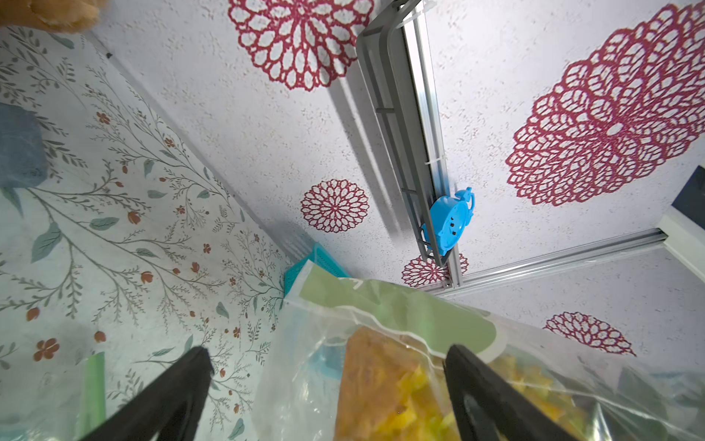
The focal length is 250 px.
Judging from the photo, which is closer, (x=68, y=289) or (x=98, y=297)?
(x=68, y=289)

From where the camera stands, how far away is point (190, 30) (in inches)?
13.97

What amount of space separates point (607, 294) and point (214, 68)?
1.06 meters

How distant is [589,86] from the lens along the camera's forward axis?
45.3 centimetres

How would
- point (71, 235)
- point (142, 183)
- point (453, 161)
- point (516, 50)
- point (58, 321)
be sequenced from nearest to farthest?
point (58, 321), point (71, 235), point (142, 183), point (516, 50), point (453, 161)

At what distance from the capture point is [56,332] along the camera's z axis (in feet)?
0.69

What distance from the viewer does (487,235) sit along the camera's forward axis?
693 millimetres

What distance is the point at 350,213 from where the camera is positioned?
2.037 ft

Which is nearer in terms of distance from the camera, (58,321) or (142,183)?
(58,321)

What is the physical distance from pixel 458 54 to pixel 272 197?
0.44 metres

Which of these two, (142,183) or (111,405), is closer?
(111,405)

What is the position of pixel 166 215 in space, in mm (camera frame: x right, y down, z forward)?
(-275, -7, 348)

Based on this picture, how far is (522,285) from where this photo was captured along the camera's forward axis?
793 millimetres

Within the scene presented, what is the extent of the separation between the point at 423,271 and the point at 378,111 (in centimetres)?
56.6

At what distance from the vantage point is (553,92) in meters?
0.46

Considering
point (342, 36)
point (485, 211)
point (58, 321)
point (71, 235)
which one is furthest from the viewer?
point (485, 211)

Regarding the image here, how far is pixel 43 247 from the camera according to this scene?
217 mm

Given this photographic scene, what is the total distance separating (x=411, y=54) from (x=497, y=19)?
13.8 centimetres

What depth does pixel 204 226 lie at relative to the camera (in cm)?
40.6

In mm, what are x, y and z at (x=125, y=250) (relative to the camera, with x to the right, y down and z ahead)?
(-278, 35, 284)

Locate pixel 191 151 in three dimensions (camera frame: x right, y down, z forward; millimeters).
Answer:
(-297, -118, 434)

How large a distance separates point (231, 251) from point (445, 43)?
1.595 ft

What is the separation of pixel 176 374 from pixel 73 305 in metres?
0.27
